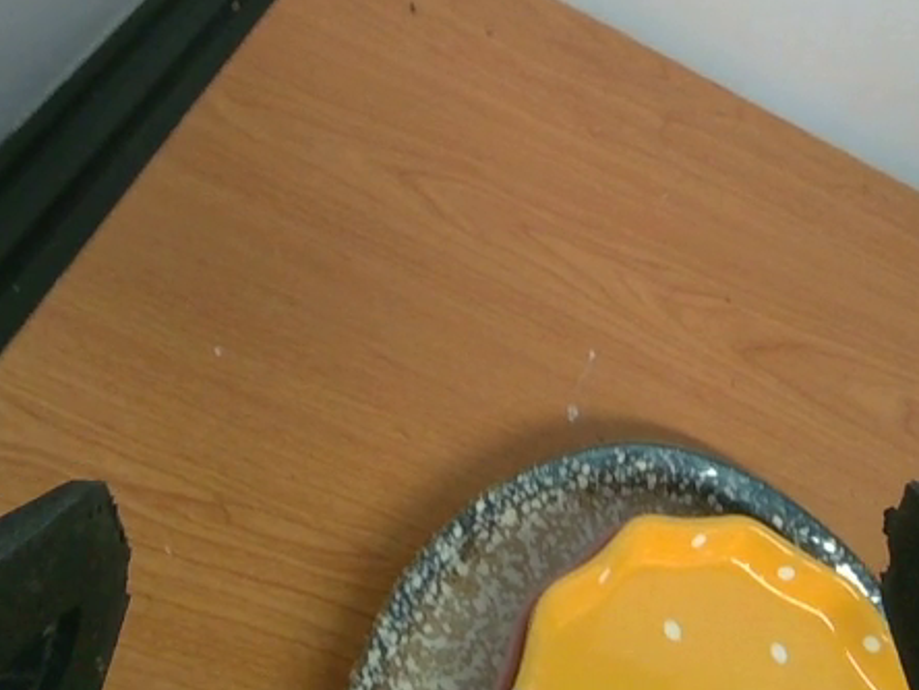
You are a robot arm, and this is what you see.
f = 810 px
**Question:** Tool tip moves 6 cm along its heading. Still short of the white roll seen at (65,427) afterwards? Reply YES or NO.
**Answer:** I don't see any white roll in this image.

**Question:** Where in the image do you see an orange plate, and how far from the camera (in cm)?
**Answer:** (708,647), 30 cm

